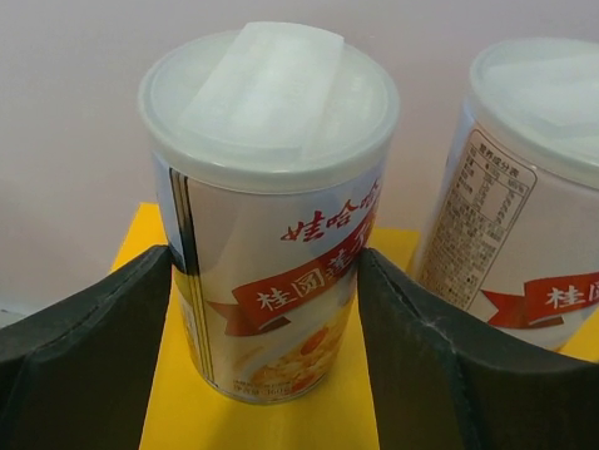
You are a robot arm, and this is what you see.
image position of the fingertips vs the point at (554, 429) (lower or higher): higher
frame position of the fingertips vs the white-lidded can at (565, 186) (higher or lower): lower
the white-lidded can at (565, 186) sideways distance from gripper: 7.2 centimeters right
